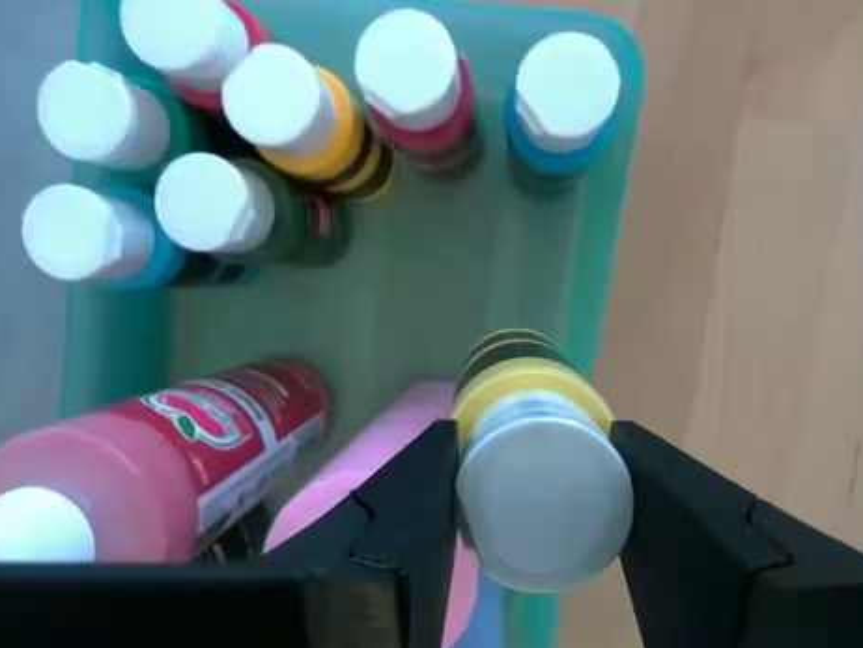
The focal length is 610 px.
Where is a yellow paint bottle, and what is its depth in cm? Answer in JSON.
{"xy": [292, 112], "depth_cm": 16.2}
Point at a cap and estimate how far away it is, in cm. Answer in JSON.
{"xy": [570, 81], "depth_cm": 15.5}
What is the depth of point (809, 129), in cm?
24.7
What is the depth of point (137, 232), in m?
0.177
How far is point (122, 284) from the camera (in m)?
0.189
